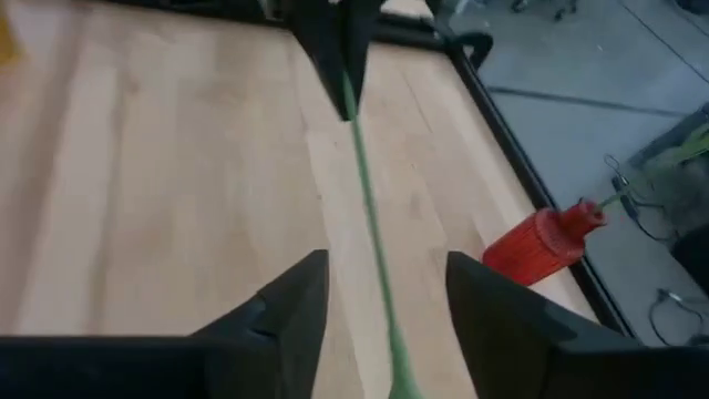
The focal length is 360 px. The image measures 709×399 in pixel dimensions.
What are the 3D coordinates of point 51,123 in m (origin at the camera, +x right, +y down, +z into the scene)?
(-0.290, -0.074, 0.337)

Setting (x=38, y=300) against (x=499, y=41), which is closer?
(x=38, y=300)

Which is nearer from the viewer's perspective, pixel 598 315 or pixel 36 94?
pixel 36 94

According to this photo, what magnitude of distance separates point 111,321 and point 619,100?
3.642m

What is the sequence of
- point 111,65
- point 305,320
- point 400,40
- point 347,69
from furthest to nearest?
point 400,40 → point 111,65 → point 347,69 → point 305,320

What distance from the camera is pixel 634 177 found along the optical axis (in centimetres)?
229.7

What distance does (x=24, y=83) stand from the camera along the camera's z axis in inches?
13.86

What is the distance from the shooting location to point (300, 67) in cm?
50.1

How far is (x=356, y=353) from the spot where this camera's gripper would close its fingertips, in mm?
227

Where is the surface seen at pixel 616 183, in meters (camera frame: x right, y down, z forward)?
(1.589, -0.110, 2.170)

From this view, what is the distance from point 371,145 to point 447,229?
0.140 metres

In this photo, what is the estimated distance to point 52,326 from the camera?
0.825ft

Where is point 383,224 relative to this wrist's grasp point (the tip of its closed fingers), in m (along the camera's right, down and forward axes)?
(0.019, 0.007, 0.284)

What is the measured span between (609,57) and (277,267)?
4.193 meters

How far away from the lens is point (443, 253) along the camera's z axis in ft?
1.302

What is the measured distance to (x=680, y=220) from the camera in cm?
220.5

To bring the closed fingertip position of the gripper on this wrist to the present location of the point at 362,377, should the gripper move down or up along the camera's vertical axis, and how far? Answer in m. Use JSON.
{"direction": "down", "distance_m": 0.128}

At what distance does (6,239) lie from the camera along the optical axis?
0.892ft

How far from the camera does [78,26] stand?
0.415 meters

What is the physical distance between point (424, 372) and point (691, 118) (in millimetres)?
2763

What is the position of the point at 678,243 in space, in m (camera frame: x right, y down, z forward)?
(1.793, 0.233, 1.974)

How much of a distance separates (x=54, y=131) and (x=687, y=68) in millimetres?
5415

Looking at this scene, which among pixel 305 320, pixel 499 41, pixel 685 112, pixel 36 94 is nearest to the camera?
pixel 305 320

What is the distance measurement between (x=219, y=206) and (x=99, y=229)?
98 mm

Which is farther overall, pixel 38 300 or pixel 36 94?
pixel 36 94

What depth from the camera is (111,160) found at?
335 mm

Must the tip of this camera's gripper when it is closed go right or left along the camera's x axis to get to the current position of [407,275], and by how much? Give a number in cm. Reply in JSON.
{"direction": "right", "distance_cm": 4.1}
